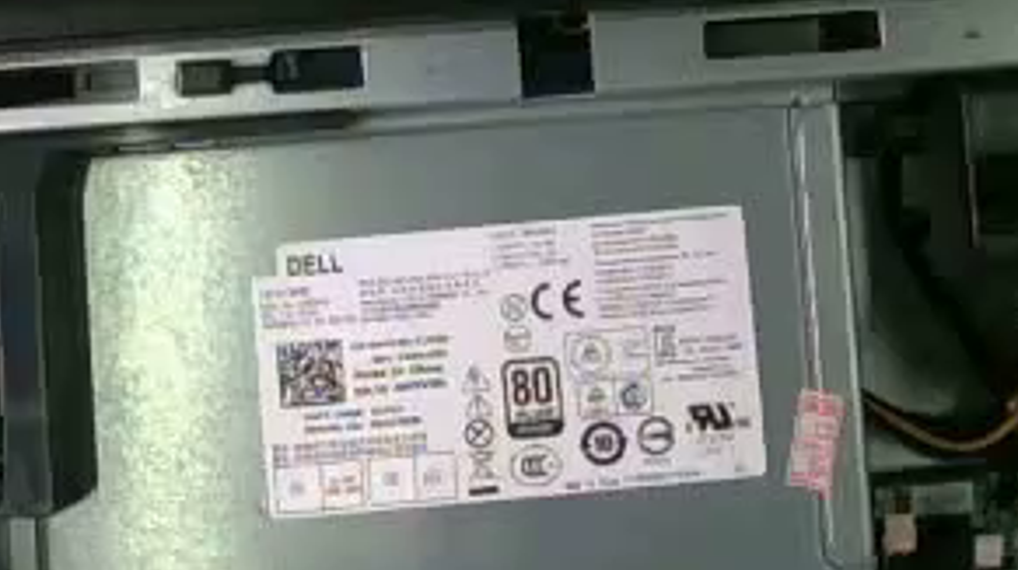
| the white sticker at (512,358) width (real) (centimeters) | 4.2 |
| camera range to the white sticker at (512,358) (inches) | 8.5 |
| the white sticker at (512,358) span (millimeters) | 77 |
